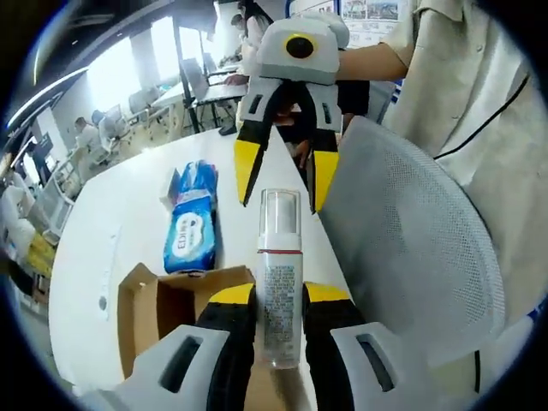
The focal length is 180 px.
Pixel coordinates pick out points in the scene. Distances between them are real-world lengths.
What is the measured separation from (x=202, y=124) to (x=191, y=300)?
245.1cm

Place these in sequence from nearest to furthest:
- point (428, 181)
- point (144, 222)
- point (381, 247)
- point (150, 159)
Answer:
point (428, 181)
point (381, 247)
point (144, 222)
point (150, 159)

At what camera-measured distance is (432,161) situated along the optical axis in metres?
0.193

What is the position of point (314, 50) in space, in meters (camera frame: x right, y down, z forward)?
(0.030, -0.133, 0.112)

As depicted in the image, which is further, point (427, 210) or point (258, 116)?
point (427, 210)

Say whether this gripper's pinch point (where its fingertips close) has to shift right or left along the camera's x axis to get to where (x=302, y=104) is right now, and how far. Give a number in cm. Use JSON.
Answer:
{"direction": "right", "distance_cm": 2.5}

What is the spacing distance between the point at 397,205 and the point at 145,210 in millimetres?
623

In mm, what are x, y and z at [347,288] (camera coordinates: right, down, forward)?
(123, 156, 291)

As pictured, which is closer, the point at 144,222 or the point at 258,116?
the point at 258,116

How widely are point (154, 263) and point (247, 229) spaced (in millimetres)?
244

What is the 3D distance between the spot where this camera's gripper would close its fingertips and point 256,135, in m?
0.106

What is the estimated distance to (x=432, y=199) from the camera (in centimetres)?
19.4

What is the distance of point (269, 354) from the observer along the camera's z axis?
82 millimetres

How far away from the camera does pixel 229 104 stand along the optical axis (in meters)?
1.959

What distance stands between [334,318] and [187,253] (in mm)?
322

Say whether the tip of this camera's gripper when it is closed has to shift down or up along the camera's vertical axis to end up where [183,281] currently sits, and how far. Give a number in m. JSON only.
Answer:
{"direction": "down", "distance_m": 0.072}

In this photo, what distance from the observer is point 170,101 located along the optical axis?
61.59 inches

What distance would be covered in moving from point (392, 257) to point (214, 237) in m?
0.332

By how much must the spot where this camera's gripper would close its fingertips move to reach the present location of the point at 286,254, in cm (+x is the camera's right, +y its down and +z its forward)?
(0.6, -2.1, -2.2)

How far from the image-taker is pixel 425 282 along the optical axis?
18.1 cm

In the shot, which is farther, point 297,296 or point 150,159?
point 150,159

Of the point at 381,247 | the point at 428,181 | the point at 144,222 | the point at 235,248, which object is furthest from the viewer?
the point at 144,222

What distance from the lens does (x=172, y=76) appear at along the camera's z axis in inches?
117.57

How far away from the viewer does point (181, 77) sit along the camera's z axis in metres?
0.689

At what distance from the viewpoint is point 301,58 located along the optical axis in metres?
0.119

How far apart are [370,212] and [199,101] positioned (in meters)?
0.870

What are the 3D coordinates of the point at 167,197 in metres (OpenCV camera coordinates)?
(-0.277, -0.017, 0.381)
